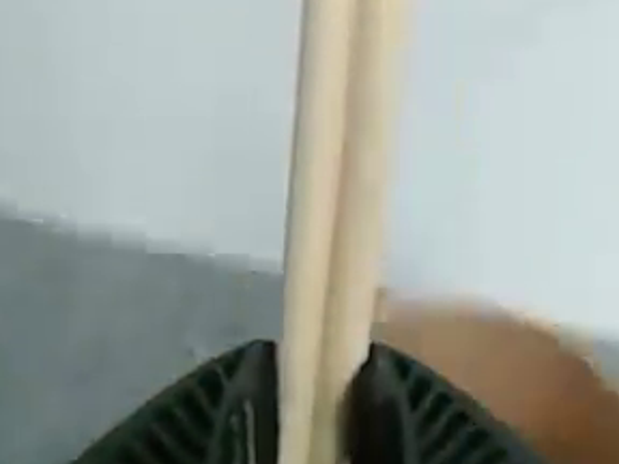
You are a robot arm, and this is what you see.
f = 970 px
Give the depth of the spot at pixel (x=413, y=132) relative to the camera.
It's roughly 455 mm from the lens.
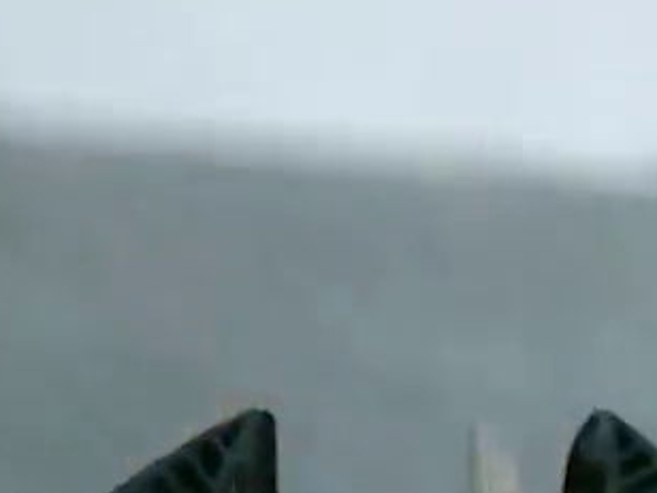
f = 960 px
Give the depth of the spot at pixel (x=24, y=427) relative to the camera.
It's roughly 356 mm from the lens.
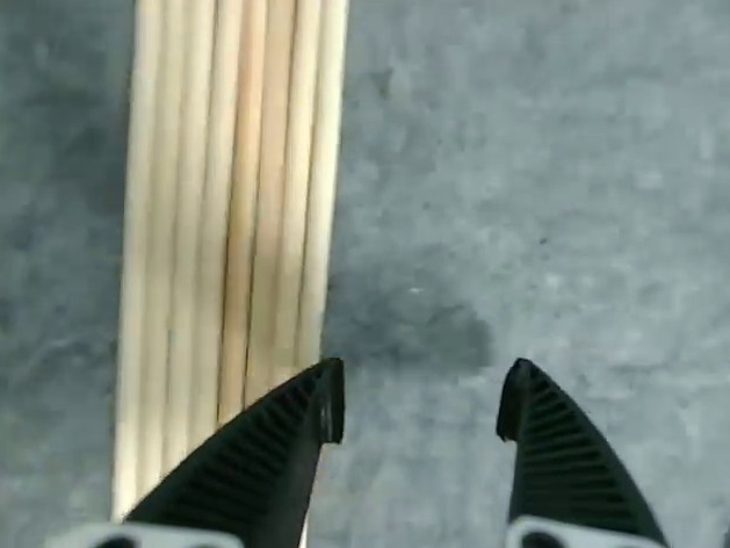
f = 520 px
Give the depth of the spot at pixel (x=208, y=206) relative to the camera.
It's roughly 123 mm from the lens.
